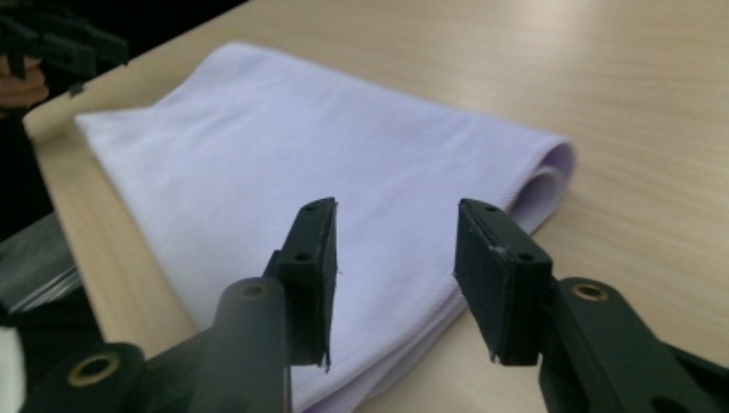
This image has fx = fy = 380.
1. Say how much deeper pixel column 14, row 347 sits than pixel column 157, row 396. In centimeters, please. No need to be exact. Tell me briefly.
Pixel column 14, row 347 is farther by 21 centimetres.
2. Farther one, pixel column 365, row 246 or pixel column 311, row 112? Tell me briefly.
Farther: pixel column 311, row 112
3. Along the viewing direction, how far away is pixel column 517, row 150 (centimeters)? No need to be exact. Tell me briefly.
Maybe 22 centimetres.
